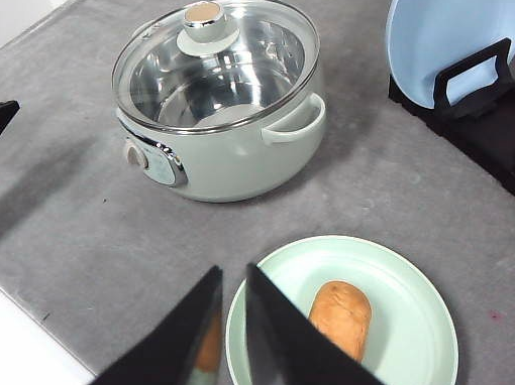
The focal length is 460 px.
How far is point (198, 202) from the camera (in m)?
0.561
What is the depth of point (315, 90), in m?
0.479
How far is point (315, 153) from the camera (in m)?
0.576
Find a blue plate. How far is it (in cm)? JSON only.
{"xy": [456, 11], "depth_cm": 53.8}
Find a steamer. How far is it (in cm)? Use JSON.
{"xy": [224, 157], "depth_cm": 46.6}
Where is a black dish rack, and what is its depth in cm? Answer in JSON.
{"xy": [497, 132], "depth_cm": 53.6}
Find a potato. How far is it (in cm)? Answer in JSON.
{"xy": [340, 317], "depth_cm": 38.9}
